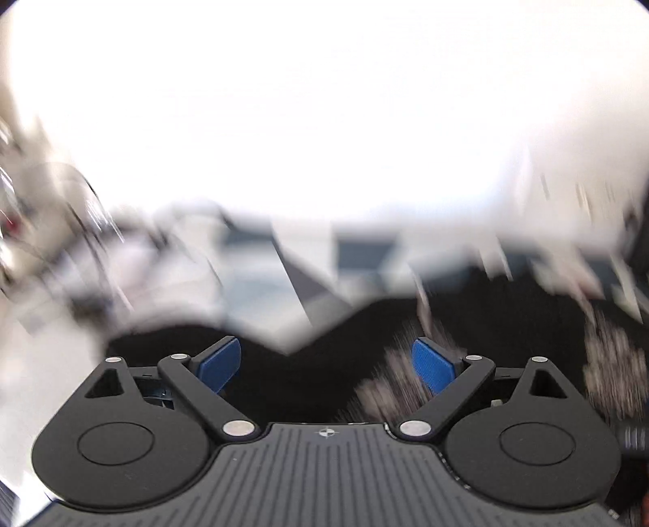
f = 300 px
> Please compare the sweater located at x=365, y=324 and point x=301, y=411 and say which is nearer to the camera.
point x=301, y=411
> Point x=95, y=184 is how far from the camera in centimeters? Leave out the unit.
46.7
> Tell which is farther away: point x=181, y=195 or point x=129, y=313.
point x=181, y=195
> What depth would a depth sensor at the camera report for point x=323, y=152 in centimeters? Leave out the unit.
41.8
